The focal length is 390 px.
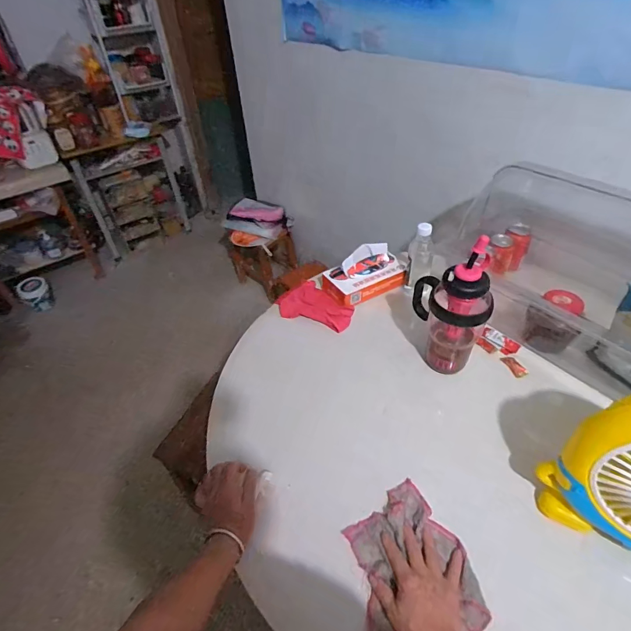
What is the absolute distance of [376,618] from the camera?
0.519 m

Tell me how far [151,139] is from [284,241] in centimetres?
110.8

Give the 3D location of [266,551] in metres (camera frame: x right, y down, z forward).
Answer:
(-0.074, 0.354, 0.589)

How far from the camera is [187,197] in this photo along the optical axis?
2.672 metres

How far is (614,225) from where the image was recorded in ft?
2.808

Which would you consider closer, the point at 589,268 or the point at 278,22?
the point at 589,268

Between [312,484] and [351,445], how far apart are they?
98 millimetres

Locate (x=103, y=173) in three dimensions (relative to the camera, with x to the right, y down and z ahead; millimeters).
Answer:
(-1179, -796, 2139)

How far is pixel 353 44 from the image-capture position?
114.6 centimetres

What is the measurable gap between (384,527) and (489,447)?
23.5 centimetres

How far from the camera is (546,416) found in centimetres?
70.4

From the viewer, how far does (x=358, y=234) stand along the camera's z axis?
1.858 metres

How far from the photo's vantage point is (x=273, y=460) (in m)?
0.679

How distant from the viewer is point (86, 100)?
198.1 cm

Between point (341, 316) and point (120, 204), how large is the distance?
6.669 ft

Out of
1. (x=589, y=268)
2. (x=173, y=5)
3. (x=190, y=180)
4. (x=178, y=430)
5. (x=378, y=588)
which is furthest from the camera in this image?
(x=190, y=180)

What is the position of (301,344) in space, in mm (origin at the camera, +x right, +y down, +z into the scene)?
(-32, 63, 866)

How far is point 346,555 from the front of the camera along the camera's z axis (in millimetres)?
579

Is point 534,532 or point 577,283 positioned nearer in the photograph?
point 534,532

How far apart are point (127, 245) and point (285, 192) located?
125.0 centimetres

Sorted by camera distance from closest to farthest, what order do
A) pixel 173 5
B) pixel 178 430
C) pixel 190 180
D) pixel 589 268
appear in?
pixel 589 268 < pixel 178 430 < pixel 173 5 < pixel 190 180

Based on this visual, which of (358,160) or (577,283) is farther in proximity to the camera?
(358,160)

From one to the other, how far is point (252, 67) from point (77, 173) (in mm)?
1153
